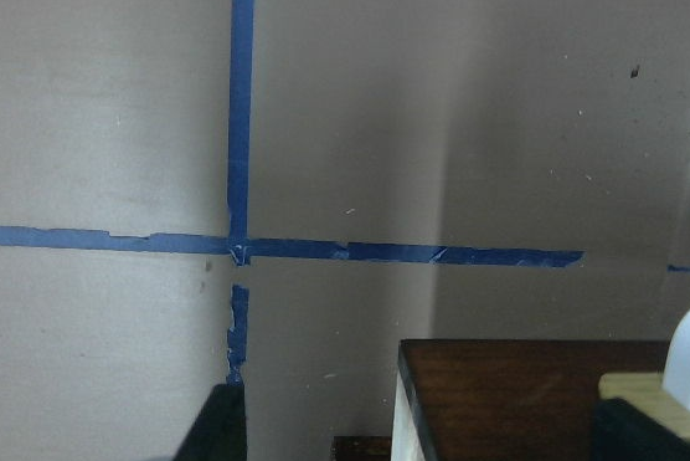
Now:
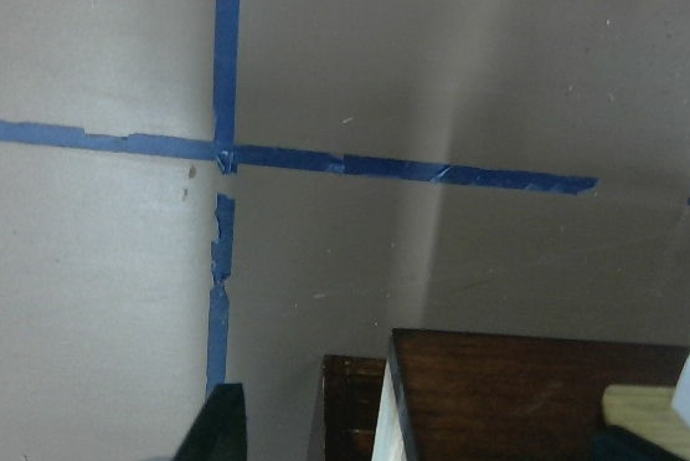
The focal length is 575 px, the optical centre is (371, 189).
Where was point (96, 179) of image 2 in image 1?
[119, 277]
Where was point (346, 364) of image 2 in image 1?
[356, 445]
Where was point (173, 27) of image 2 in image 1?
[190, 138]
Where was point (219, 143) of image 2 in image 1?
[233, 238]
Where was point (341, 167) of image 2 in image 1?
[346, 253]
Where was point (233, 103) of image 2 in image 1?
[246, 202]
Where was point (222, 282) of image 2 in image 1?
[238, 368]
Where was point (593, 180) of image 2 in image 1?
[579, 254]
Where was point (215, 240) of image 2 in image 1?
[230, 328]
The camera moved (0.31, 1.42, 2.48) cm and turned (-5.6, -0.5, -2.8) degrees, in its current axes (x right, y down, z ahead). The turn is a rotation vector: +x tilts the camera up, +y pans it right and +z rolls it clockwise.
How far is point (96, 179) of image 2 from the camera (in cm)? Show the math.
Match in image 1: (119, 277)
Lens distortion: small
Without the rotation = (119, 277) rotated by (5.6, 0.5, 2.8) degrees = (125, 208)
Parallax in x = 125 − 96 = 29 px
Pixels from centre = 125 − 371 = -246 px
Depth = (focal length × move right − pixels from centre × move ahead) / parallax = (575 × 0.31 − (-246) × 2.48) / 29 = (178.25 − (-610.08)) / 29 = 788.33 / 29 = 27.2 cm
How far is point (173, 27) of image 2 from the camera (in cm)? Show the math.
Match in image 1: (190, 138)
Lens distortion: small
Without the rotation = (190, 138) rotated by (5.6, 0.5, 2.8) degrees = (197, 72)
Parallax in y = 72 − 27 = 45 px
Pixels from centre = 72 − 189 = -117 px
Depth = (focal length × move down − pixels from centre × move ahead) / parallax = (575 × 1.42 − (-117) × 2.48) / 45 = (816.5 − (-290.16)) / 45 = 1106.66 / 45 = 24.6 cm
